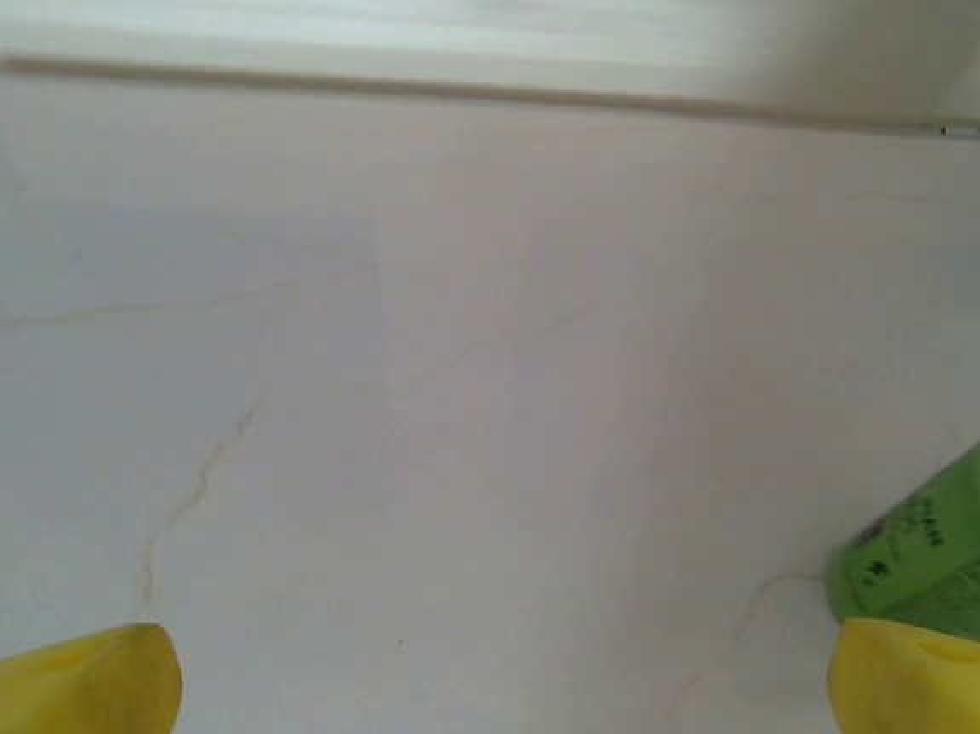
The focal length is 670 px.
Projected onto the approach axis, the distance from the fingertips to the green bottle near [951, 545] comes to 3.2 in.
The green bottle near [951, 545] lies to the gripper's right.
